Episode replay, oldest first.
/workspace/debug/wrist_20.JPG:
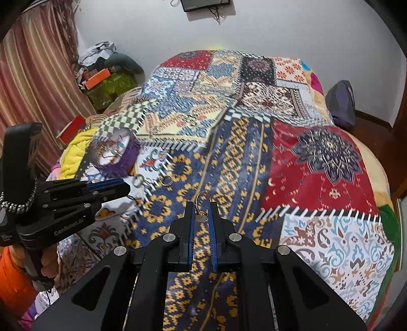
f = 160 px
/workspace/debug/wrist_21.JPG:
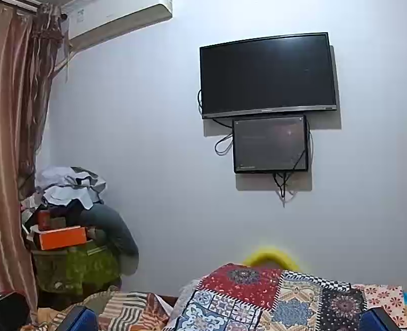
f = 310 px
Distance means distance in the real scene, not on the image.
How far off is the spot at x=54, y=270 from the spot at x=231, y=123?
That's roughly 1.361 meters.
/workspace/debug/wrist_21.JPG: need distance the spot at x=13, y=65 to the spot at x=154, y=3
1.129 meters
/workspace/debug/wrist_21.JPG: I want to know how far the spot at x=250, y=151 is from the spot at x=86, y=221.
Approximately 1.024 meters.
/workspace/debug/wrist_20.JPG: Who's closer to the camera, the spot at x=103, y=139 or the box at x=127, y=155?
Should be the box at x=127, y=155.
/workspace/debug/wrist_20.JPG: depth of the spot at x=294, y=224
About 0.114 meters from the camera.
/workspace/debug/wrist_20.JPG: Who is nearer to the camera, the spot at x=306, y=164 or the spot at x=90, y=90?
Should be the spot at x=306, y=164.
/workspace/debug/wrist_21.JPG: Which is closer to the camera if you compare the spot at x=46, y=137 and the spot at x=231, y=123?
The spot at x=231, y=123 is nearer.
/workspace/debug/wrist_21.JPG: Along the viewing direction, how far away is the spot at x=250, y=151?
Its depth is about 1.615 meters.
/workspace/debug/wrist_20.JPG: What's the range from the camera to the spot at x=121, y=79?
1.361 meters or so.
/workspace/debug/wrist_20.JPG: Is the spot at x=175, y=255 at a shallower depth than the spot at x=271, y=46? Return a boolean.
true
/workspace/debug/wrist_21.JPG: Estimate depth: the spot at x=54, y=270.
Maybe 1.652 meters.
